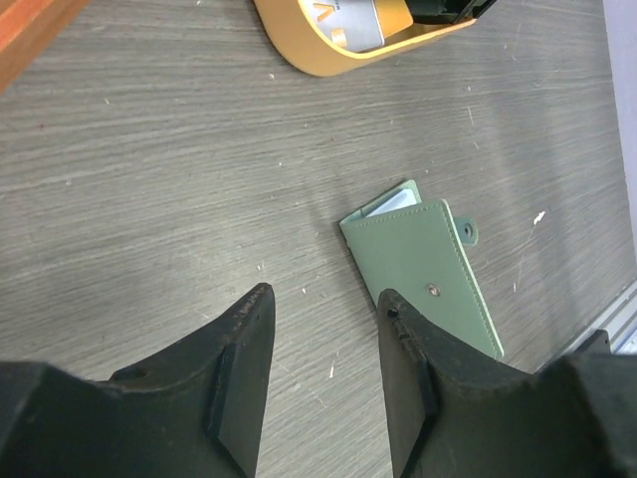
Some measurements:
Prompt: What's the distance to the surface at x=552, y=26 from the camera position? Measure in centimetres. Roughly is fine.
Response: 49

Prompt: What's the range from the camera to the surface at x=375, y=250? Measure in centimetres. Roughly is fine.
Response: 26

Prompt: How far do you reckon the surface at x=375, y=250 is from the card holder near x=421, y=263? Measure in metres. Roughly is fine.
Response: 0.03

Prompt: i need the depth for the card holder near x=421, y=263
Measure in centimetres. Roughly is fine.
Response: 24

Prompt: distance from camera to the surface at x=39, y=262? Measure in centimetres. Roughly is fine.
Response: 18

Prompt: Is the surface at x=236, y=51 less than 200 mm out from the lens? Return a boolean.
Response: false

